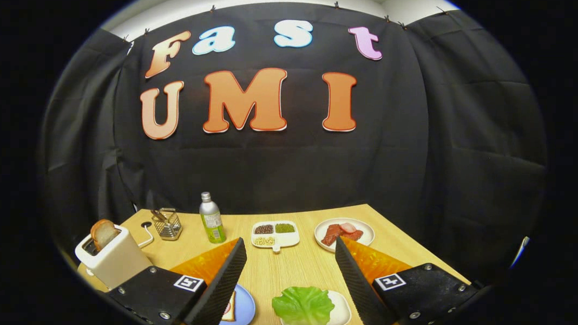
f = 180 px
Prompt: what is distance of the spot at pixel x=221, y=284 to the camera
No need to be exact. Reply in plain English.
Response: The estimated depth of the spot at pixel x=221, y=284 from the camera is 73 millimetres.

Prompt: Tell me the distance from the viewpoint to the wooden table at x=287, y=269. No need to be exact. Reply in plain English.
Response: The camera is separated from the wooden table at x=287, y=269 by 381 millimetres.

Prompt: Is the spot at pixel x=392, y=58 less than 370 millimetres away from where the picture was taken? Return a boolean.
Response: False

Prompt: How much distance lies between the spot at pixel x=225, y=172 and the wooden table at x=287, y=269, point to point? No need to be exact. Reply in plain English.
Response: distance from the spot at pixel x=225, y=172 to the wooden table at x=287, y=269 is roughly 536 millimetres

